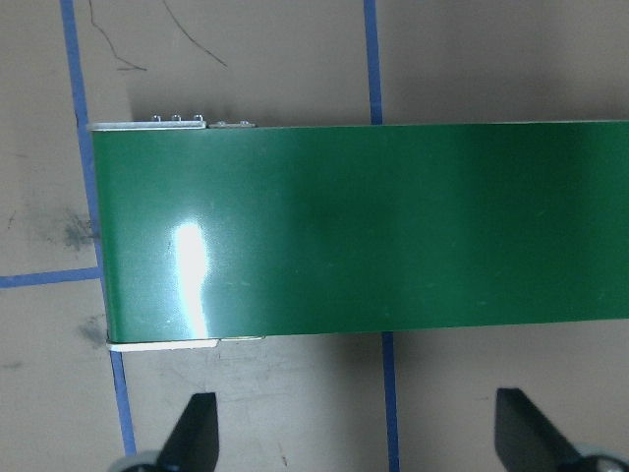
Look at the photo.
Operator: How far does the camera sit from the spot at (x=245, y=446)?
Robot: 420 mm
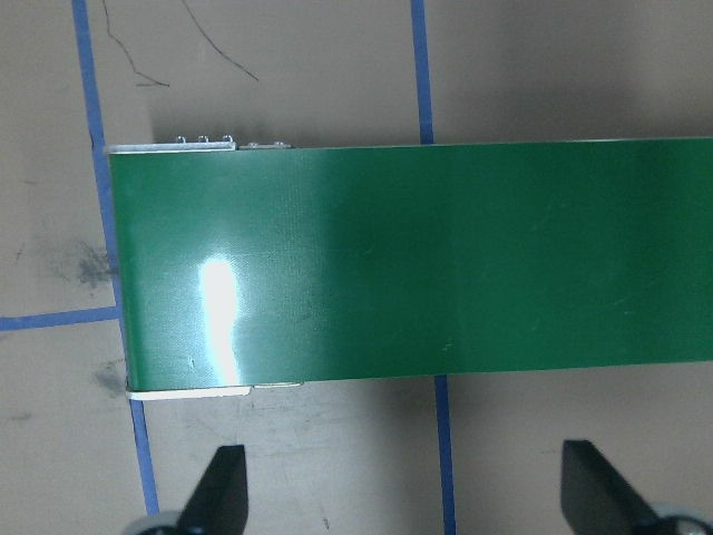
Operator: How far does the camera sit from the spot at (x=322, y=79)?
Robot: 383 mm
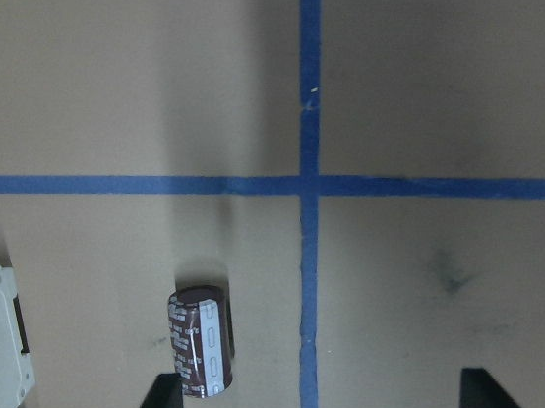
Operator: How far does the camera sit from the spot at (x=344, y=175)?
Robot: 237 mm
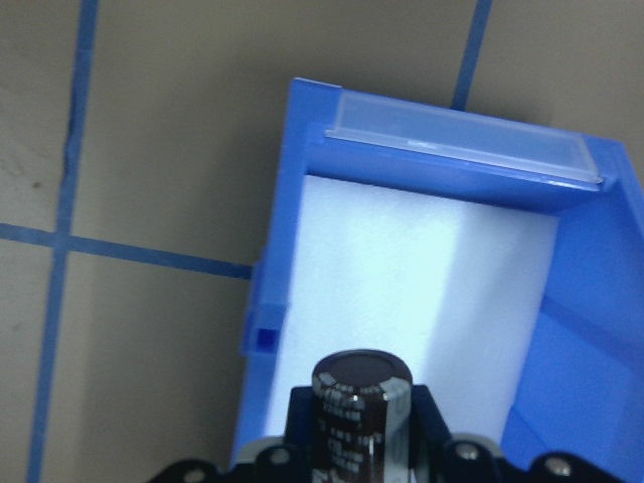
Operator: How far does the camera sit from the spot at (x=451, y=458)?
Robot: 108 mm
